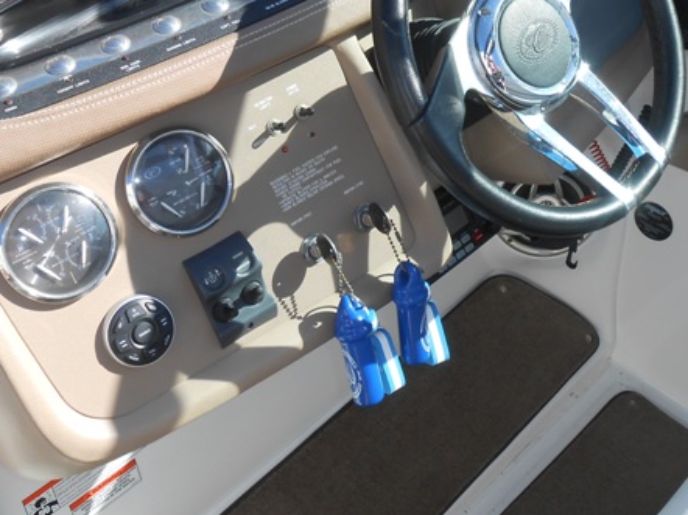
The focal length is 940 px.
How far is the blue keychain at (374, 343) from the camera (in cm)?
92.5
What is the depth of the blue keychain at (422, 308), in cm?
96.5
